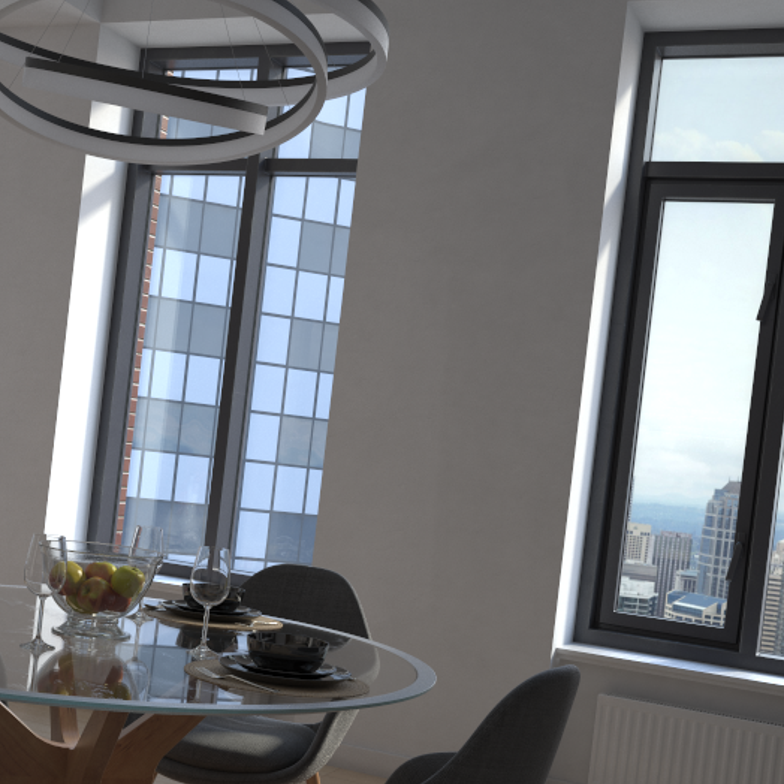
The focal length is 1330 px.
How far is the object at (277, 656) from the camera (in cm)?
255.1
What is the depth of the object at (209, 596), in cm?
274.8
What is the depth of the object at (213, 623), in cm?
334.4
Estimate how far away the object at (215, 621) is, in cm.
333.9
